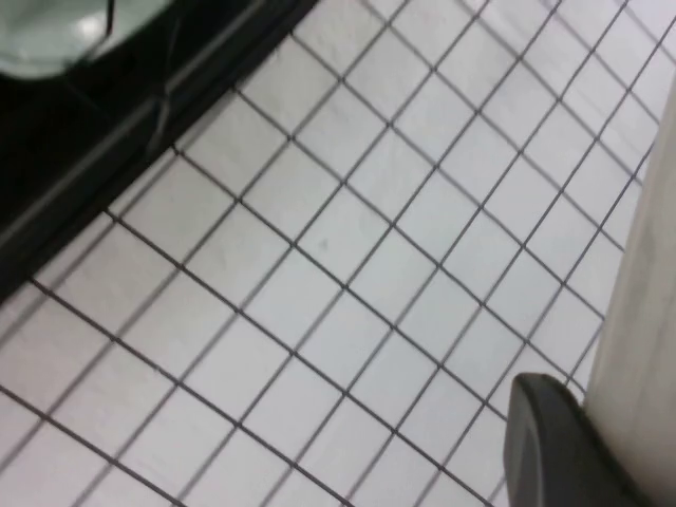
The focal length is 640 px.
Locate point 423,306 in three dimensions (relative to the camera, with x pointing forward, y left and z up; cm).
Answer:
(38.4, -4.9, -2.8)

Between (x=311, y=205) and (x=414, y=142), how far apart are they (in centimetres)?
7.8

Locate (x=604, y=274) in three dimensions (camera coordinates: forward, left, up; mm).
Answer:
(438, -179, -10)

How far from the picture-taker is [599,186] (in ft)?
1.44

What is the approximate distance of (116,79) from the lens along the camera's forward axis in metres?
0.31

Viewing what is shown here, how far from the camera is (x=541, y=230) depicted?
41.7 centimetres

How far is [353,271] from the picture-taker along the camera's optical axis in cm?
36.7

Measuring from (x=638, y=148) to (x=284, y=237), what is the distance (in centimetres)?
26.9

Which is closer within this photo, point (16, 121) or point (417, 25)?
point (16, 121)

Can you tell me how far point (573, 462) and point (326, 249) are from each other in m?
0.28

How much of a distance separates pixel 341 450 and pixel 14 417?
0.17m

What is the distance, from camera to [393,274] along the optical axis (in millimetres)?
377

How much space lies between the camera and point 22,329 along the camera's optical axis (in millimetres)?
303

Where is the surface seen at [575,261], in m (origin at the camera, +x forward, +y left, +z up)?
(0.429, -0.156, -0.001)

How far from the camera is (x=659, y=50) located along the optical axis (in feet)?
1.54

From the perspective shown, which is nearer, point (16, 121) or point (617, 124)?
point (16, 121)

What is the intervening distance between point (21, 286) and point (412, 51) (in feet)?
0.83

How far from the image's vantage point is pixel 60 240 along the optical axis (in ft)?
1.01

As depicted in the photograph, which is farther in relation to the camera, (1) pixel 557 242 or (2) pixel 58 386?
(1) pixel 557 242

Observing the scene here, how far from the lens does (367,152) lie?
14.75 inches

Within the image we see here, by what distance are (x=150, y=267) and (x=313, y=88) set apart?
5.33 inches
